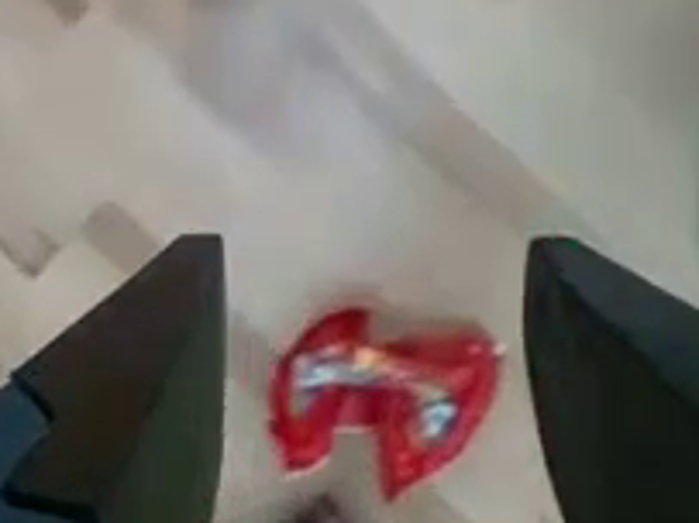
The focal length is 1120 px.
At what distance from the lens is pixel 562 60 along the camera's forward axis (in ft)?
1.092

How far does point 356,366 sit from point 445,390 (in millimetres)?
29

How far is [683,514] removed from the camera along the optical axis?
0.077 m

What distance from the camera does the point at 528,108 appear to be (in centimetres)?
33.9

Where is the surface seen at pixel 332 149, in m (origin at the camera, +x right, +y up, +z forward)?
(-0.006, 0.036, 0.353)

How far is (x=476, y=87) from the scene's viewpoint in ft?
1.112

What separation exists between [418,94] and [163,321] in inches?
10.41

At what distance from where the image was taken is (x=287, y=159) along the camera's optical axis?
1.167 ft

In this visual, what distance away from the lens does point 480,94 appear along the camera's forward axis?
34.0cm

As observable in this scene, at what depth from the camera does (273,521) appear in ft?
1.306

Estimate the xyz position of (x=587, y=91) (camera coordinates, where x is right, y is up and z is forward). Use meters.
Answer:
(0.071, 0.051, 0.335)

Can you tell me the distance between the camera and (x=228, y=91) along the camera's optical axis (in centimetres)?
35.1

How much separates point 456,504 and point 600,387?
307 millimetres

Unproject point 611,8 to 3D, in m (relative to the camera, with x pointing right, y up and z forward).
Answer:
(0.077, 0.075, 0.326)

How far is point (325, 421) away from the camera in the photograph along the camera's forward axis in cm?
36.3

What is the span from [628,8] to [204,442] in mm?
264

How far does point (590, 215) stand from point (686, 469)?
0.278m

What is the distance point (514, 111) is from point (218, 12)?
0.096 m
